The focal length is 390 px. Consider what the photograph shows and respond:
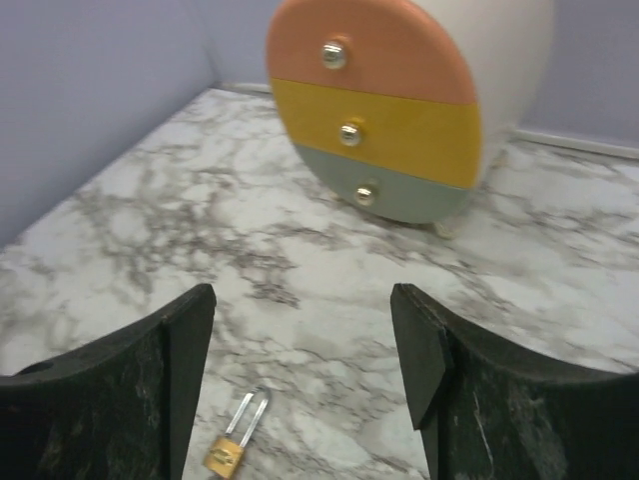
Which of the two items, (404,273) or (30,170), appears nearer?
(404,273)

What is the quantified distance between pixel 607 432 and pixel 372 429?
0.305m

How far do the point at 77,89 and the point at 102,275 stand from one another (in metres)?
0.379

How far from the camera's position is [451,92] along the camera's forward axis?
0.918ft

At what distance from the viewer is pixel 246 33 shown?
72.9cm

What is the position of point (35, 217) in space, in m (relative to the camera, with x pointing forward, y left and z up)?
(0.713, 0.525, 0.045)

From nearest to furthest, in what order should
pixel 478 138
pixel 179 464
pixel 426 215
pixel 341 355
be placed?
pixel 179 464
pixel 478 138
pixel 341 355
pixel 426 215

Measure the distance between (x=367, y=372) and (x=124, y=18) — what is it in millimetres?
755

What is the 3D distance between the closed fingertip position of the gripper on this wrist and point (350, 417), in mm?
228

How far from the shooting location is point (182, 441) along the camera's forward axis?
11.2 centimetres

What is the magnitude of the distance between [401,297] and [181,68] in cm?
85.2

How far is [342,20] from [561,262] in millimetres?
295

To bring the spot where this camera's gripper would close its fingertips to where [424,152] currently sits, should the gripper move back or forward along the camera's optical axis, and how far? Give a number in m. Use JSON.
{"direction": "forward", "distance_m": 0.186}

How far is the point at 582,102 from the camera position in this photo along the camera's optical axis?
0.450m

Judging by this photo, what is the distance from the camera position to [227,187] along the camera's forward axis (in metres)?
0.598

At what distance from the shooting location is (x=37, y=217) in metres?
0.715

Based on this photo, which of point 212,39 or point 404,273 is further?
point 212,39

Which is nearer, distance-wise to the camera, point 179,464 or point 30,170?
point 179,464

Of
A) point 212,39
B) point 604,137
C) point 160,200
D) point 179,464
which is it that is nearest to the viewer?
point 179,464

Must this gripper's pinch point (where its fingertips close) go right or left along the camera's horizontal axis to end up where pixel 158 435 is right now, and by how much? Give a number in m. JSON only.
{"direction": "left", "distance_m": 0.033}

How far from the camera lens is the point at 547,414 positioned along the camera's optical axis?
53 mm

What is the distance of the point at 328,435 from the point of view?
0.328 meters

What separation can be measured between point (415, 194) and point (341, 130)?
0.094 m

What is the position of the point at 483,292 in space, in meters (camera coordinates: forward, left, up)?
(0.375, -0.155, -0.048)

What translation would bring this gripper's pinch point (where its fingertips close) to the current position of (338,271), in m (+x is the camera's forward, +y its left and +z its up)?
(0.288, -0.026, -0.015)

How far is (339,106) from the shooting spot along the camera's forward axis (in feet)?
1.174

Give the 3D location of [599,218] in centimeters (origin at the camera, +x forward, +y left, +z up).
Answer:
(39.3, -28.2, 2.4)
